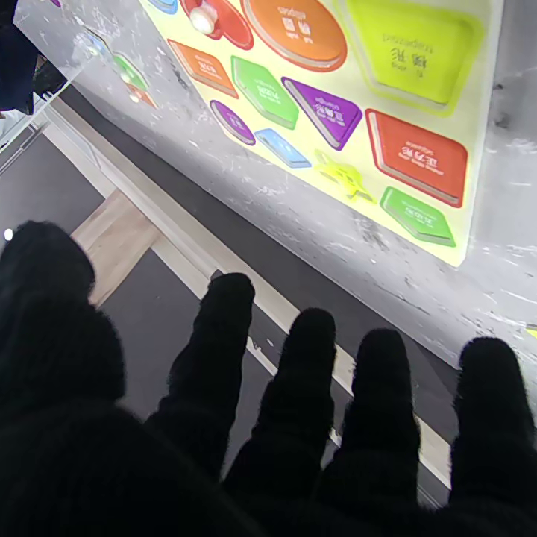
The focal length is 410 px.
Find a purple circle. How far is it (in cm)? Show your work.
Pixel: (227, 118)
Edge pixels: (211, 101), (254, 144)
Apparent span = √((254 − 211)² + (144 − 101)²) = 61 px
Physical span ≈ 4.5 cm
Depth = focal length × physical span / apparent span = 410 × 4.5 / 61 = 30.2 cm
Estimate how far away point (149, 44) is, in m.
0.295
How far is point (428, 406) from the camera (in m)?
0.502
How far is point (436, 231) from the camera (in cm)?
22.2
